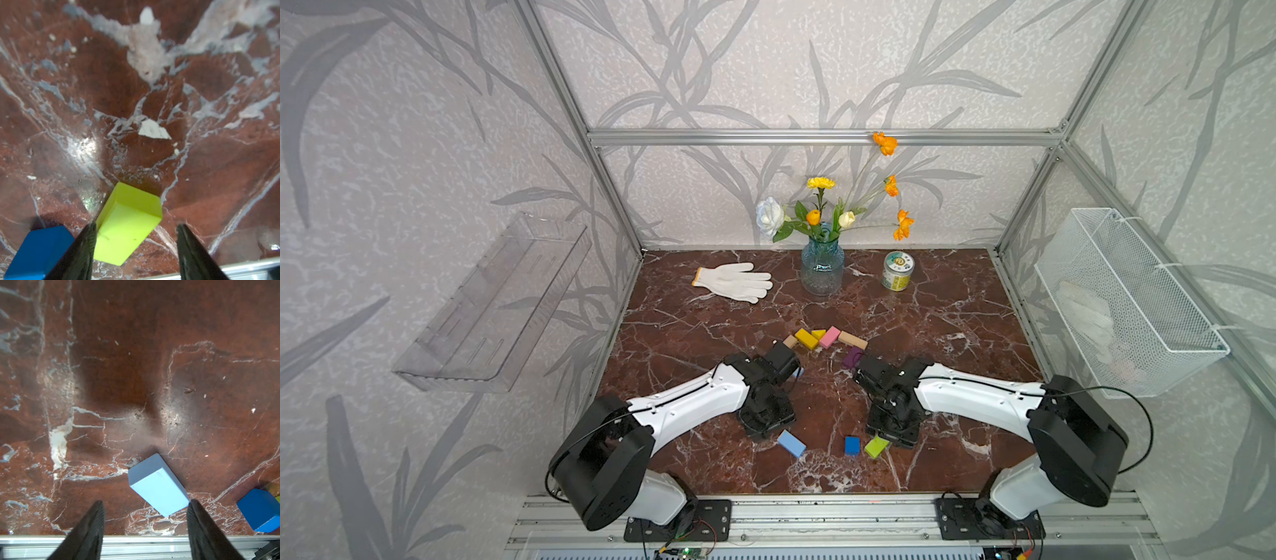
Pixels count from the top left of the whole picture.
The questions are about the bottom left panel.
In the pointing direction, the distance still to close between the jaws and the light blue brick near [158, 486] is 2.5 cm.
